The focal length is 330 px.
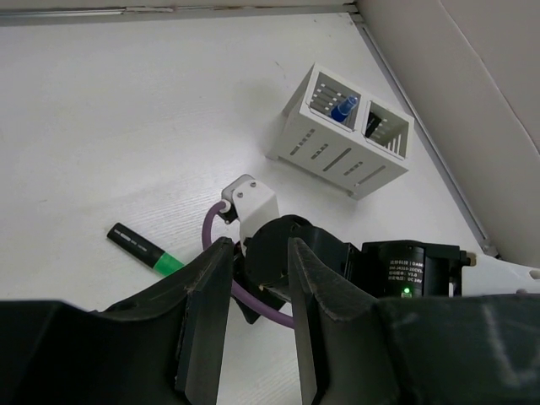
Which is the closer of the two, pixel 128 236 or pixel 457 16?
pixel 128 236

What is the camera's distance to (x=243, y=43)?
62.3 centimetres

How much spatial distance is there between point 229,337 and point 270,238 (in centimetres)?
24.1

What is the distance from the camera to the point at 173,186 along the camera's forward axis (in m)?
0.481

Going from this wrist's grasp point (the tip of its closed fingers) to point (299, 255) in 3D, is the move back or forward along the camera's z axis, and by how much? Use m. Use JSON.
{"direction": "back", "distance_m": 0.033}

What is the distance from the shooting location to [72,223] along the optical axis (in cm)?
41.6

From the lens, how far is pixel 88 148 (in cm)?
45.4

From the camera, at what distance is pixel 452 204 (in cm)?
69.3

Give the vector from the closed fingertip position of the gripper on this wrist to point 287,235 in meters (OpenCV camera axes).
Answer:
(0.017, 0.006, 0.103)

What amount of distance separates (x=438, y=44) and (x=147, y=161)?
0.647 m

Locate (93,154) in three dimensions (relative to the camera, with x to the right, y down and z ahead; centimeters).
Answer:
(-24.8, -7.2, 45.4)

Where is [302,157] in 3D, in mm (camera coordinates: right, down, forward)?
(48, -80, 533)

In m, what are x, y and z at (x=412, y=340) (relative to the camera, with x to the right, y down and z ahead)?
(0.013, 0.013, 0.032)

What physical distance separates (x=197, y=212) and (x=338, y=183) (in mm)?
245

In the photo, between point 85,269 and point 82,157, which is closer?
point 85,269

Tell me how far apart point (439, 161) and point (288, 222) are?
615 mm

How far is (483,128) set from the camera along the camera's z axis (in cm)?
67.6

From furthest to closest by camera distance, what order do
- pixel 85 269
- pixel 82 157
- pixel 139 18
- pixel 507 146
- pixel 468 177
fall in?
pixel 468 177, pixel 507 146, pixel 139 18, pixel 82 157, pixel 85 269

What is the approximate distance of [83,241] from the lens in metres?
0.414

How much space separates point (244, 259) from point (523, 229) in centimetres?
67.3

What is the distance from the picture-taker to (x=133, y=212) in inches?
17.65

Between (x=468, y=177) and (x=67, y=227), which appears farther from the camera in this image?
(x=468, y=177)

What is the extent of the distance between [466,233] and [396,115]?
12.90 inches

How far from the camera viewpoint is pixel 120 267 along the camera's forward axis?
420 mm

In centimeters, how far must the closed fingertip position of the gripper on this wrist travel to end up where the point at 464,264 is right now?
18.0

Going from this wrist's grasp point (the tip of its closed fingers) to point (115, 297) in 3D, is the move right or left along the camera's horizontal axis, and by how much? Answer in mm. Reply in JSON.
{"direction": "left", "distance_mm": 189}

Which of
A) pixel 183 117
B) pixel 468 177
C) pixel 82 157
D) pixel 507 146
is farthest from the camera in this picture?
pixel 468 177
